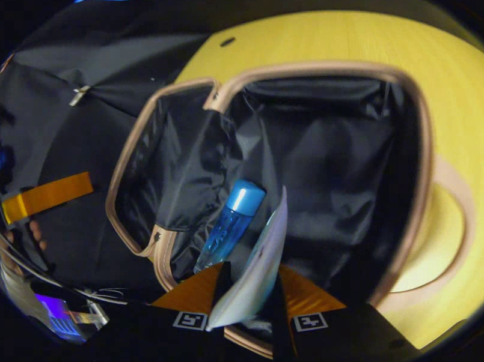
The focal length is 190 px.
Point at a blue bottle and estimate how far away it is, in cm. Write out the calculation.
Location: (229, 227)
Edge pixels: (214, 222), (241, 237)
Apparent size = √((241 − 214)² + (237 − 222)²) = 31 px
Real size ≈ 3.6 cm
Depth = focal length × real size ÷ apparent size = 190 × 3.6 ÷ 31 = 22.1 cm
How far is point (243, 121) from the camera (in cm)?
25.2
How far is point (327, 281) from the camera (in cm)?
14.8
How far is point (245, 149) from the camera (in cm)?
25.1
